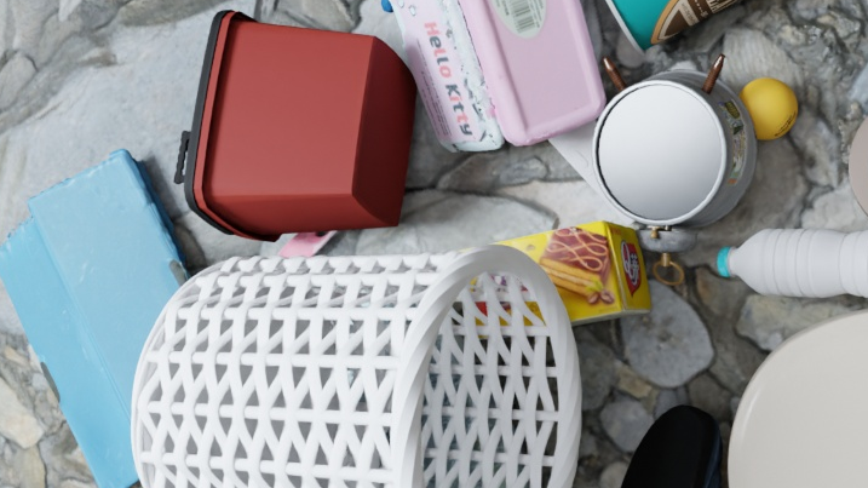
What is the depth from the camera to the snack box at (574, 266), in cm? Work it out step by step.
Edges: (499, 242), (650, 307)
True size across the view ≈ 11.0 cm
Apparent size = sqrt((650 - 499)^2 + (307 - 242)^2) = 164 px
Focal length ≈ 1110 px
Distance from the camera = focal length * true size / apparent size = 1110 * 11.0 / 164 = 74.5 cm
